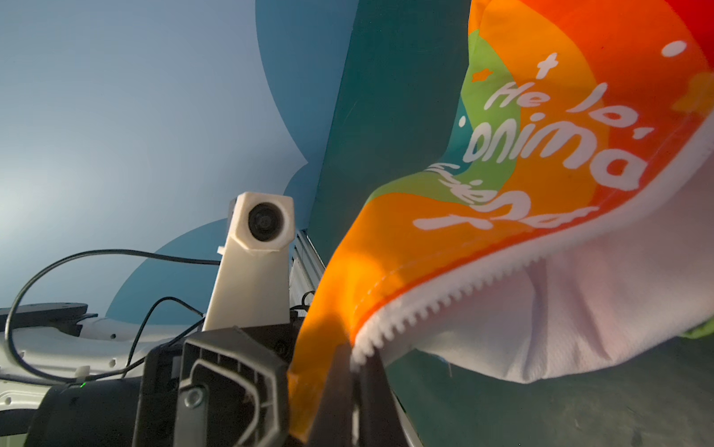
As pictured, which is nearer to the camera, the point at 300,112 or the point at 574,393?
the point at 574,393

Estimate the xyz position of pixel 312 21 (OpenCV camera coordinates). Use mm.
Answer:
(-98, -414, 607)

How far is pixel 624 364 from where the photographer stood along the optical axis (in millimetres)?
186

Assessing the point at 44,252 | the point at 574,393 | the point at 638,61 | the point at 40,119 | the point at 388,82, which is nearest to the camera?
the point at 638,61

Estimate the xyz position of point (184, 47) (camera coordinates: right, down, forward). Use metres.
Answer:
(-0.337, -0.322, 0.540)

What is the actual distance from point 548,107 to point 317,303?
183 mm

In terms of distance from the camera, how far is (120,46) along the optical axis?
1.649ft

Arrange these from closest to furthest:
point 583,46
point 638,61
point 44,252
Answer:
point 638,61, point 583,46, point 44,252

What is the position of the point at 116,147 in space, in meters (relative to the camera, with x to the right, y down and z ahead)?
(-0.470, -0.139, 0.555)

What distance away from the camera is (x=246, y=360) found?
4.61 inches

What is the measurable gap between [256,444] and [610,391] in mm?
201

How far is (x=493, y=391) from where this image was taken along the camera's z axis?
260mm

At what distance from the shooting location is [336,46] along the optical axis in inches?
25.30

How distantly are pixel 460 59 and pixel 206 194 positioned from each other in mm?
570

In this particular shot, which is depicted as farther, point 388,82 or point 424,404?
point 388,82

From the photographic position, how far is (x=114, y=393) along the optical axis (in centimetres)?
17.5

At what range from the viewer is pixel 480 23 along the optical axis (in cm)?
24.4

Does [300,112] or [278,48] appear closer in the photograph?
[278,48]

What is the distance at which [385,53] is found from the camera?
0.47m

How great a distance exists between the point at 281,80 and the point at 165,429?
0.63m

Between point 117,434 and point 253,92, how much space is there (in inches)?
23.32

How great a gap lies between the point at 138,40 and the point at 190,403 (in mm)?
642

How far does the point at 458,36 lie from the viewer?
31.8 cm
